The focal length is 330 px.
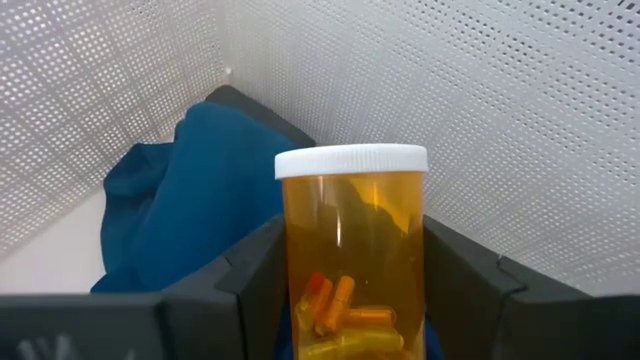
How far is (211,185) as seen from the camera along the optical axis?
152 mm

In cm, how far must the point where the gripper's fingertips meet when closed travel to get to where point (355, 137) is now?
16.4

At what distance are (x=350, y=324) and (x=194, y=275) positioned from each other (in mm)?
42

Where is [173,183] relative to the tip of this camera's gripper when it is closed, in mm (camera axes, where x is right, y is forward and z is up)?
(-77, 40, 17)

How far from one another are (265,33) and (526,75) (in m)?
0.175

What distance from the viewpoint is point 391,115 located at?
0.226 m

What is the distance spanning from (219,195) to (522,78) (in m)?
0.157

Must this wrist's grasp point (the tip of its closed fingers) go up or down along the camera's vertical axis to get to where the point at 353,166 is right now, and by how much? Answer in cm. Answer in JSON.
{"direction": "up", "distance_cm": 2.2}

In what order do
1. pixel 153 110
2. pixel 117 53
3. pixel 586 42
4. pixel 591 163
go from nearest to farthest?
pixel 586 42 → pixel 591 163 → pixel 117 53 → pixel 153 110

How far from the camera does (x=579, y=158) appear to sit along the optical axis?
163 millimetres

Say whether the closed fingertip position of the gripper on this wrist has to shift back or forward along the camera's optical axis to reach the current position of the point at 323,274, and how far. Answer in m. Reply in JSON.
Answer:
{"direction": "back", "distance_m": 0.024}

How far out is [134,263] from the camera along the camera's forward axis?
0.135 metres

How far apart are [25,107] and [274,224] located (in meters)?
0.189

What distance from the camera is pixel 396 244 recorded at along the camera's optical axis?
8.6 centimetres

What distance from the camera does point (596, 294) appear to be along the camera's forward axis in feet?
0.681

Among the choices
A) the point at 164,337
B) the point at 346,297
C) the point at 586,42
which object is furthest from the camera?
the point at 586,42

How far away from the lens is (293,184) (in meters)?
0.091

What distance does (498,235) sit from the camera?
0.233 m

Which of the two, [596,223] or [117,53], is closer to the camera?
[596,223]

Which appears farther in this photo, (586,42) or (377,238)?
(586,42)

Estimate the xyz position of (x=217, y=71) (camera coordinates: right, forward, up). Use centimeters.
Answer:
(-8.8, 28.4, 9.4)

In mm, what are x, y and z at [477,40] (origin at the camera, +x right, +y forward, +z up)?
(79, 160, 69)

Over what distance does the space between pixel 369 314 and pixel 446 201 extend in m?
0.185

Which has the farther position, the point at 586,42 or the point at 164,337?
the point at 586,42

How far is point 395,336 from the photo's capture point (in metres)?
0.082

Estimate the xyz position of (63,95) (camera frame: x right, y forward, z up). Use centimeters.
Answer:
(-15.7, 19.8, 5.1)
